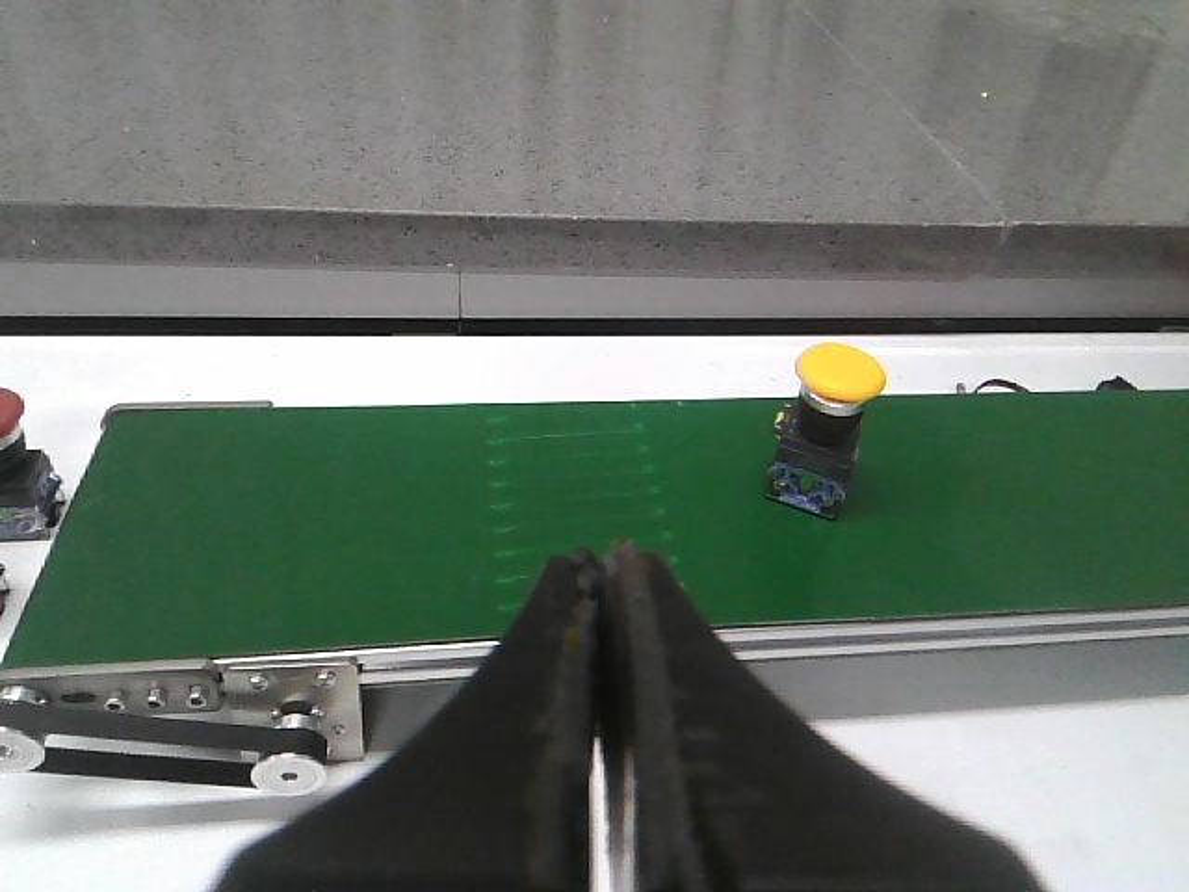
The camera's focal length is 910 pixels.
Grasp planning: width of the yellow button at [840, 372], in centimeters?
3.8 centimeters
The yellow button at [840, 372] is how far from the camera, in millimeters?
397 millimeters
